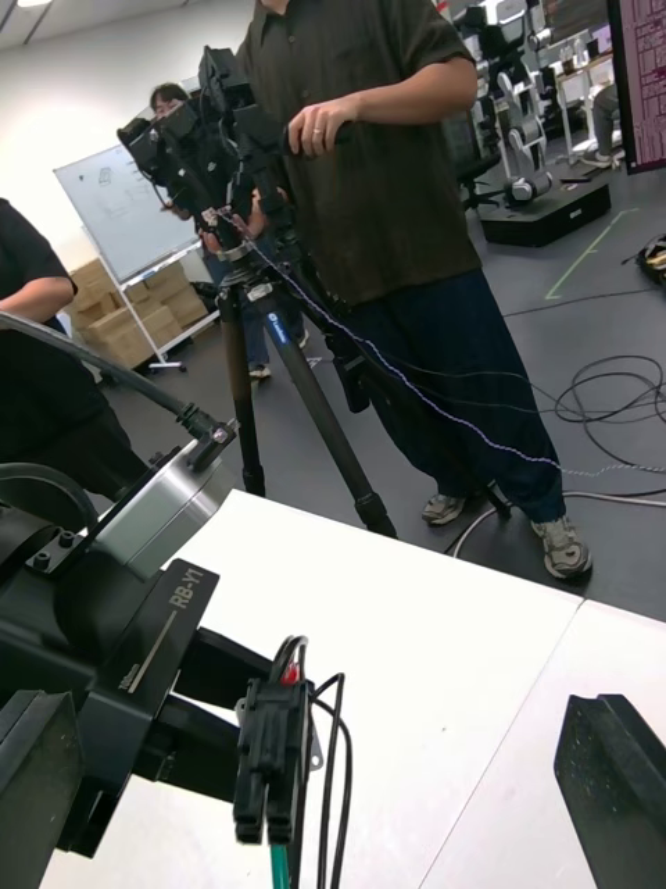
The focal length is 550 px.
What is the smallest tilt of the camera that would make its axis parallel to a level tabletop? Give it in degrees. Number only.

28

